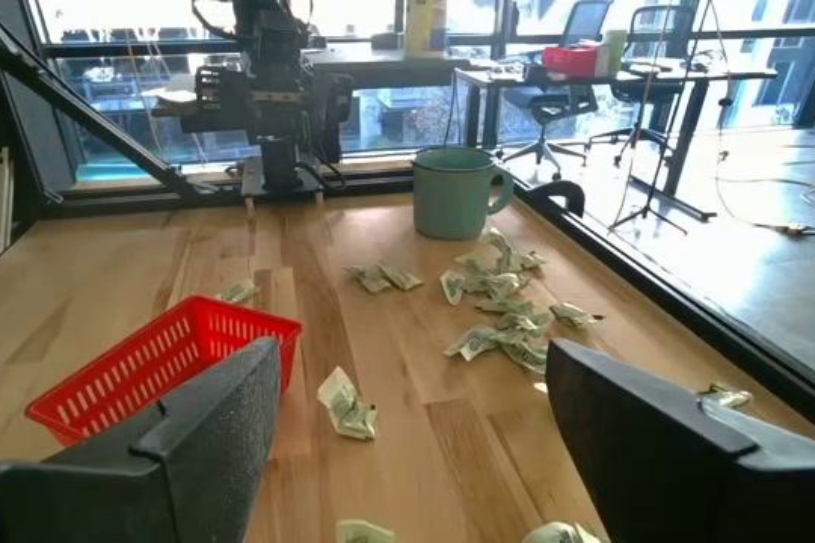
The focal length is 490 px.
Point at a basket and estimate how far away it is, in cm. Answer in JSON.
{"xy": [206, 326], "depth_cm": 41.8}
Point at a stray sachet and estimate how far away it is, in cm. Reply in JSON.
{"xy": [353, 415], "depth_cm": 37.6}
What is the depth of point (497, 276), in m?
0.538
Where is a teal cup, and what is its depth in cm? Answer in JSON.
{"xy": [458, 171], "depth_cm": 60.2}
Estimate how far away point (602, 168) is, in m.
3.503
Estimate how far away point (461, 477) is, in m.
0.327
